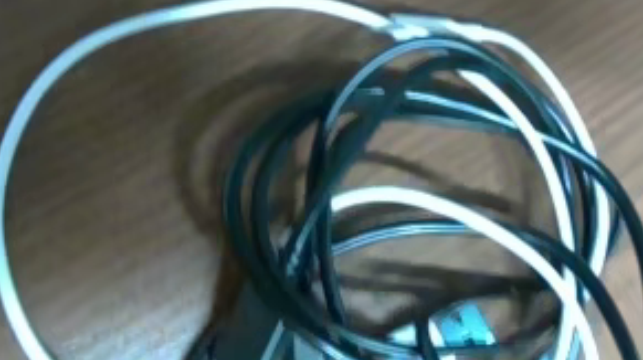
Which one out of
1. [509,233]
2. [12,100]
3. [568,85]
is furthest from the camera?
[568,85]

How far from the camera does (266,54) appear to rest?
0.600 feet

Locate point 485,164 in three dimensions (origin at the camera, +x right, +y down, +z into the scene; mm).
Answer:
(46, -4, 199)

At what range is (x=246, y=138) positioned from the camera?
18.0 cm

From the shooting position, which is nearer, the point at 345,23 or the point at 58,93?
the point at 58,93

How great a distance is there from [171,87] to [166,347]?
61 millimetres

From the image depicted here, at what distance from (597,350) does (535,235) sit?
4.4 cm

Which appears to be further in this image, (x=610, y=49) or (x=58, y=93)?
(x=610, y=49)

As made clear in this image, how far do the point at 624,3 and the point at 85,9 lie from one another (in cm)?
15.8

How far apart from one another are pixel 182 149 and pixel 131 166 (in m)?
0.012

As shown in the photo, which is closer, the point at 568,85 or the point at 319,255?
the point at 319,255

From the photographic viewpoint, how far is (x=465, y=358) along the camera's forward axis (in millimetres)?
191

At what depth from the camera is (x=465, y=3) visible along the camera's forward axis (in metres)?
0.200

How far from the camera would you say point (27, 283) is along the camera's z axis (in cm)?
16.5

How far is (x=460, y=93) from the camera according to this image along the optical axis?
19.0 centimetres

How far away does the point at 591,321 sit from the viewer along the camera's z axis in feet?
0.678

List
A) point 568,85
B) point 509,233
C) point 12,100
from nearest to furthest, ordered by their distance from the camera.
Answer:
1. point 12,100
2. point 509,233
3. point 568,85

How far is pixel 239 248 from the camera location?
0.560 ft

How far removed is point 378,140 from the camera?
19.0cm

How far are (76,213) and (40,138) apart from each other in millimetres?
18

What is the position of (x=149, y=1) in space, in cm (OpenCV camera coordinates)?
(-4.1, -4.3, 17.5)

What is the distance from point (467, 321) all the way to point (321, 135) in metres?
0.063

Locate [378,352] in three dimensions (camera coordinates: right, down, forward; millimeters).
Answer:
(14, 41, 172)
